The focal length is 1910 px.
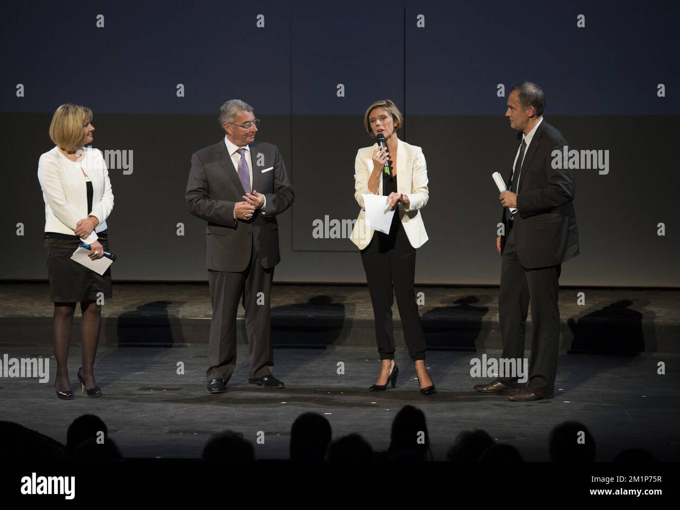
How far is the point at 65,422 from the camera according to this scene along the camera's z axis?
9.18 meters

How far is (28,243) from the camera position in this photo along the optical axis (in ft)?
55.9

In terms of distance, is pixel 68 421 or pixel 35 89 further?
pixel 35 89

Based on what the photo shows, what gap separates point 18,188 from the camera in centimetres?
1706

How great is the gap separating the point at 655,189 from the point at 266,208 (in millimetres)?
6458

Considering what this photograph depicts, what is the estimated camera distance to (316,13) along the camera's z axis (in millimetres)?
16360

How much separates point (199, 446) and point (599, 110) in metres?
8.67

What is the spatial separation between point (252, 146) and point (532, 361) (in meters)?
2.04

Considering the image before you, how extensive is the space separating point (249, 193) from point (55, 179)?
1.15m

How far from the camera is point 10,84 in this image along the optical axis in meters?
16.9

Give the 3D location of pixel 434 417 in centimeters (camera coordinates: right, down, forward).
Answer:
(47, 80, 940)

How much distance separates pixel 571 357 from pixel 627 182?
3.90m

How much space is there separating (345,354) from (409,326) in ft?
9.04

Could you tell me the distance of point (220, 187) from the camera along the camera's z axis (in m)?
10.6

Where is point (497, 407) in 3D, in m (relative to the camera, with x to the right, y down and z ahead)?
(0.81, 0.79, 9.87)

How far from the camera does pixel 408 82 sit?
16.4m

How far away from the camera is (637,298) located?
1523 cm

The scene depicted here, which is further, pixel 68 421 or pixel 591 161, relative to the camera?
pixel 591 161

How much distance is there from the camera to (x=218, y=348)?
34.9 ft

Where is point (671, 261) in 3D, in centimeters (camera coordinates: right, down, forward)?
(283, 5, 1629)

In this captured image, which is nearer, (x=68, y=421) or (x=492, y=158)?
(x=68, y=421)
